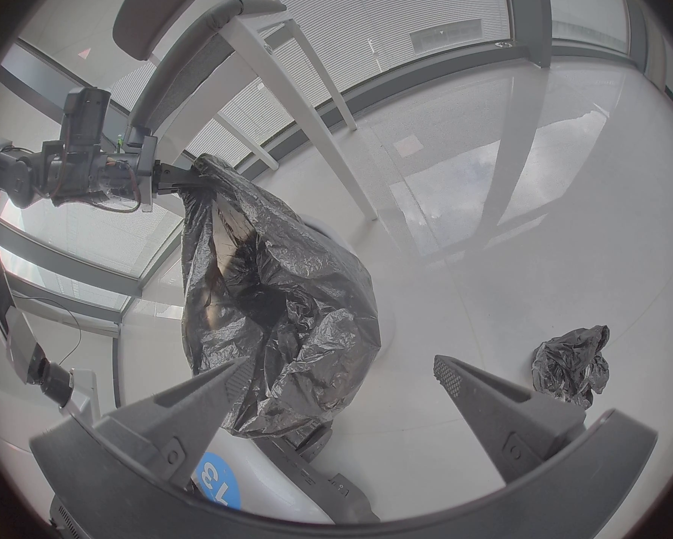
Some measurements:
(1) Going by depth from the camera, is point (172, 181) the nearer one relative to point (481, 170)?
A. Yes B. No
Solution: A.
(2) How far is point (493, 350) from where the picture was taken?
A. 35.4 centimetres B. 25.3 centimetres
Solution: B.
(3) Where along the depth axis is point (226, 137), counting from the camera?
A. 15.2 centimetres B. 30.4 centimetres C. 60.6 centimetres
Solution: C.
